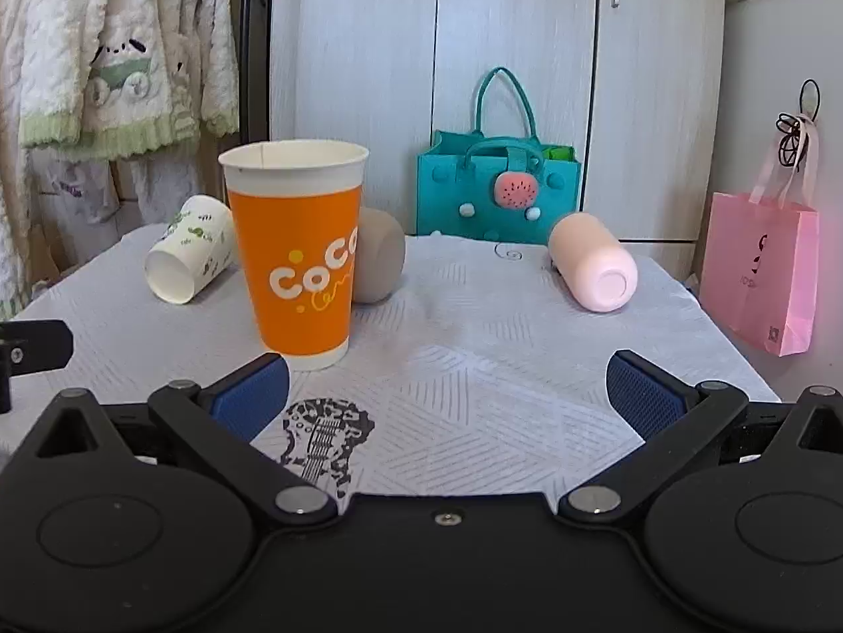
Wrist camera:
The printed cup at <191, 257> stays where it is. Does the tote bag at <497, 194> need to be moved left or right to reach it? Left.
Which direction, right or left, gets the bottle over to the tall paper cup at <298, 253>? Left.
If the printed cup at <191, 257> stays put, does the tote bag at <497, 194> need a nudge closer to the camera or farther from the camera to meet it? Closer.
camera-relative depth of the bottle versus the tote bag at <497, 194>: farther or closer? Closer.
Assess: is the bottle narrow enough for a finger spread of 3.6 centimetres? No.
